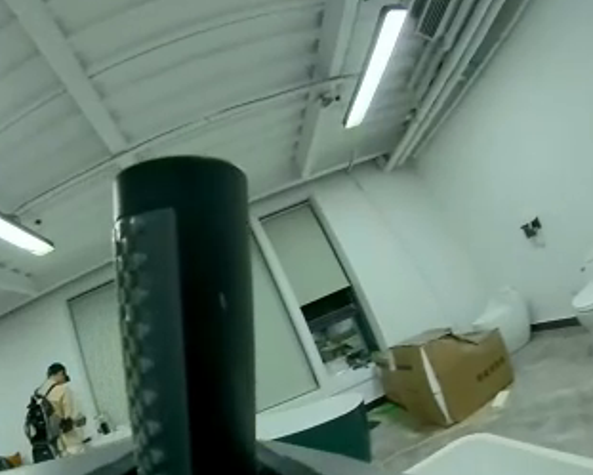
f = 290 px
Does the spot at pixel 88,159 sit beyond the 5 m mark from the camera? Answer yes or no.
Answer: no
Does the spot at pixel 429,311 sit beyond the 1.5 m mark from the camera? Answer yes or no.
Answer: yes
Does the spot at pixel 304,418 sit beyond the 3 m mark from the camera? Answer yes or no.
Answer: no
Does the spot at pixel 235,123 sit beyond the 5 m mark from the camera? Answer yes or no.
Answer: no
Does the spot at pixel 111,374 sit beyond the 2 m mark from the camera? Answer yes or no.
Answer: yes
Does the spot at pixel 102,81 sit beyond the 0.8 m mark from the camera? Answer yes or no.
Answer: yes
